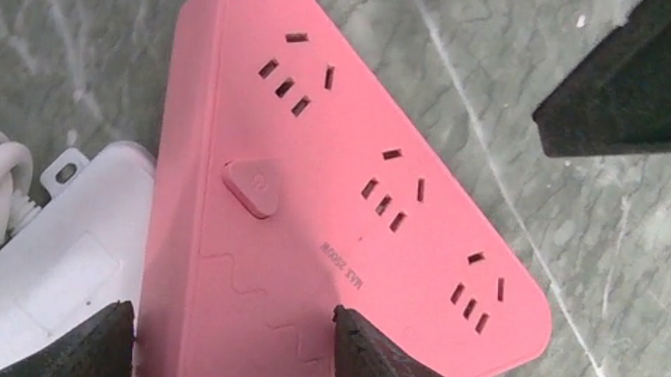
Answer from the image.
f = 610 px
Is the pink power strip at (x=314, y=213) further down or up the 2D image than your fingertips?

Up.

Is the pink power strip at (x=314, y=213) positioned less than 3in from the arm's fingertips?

Yes.

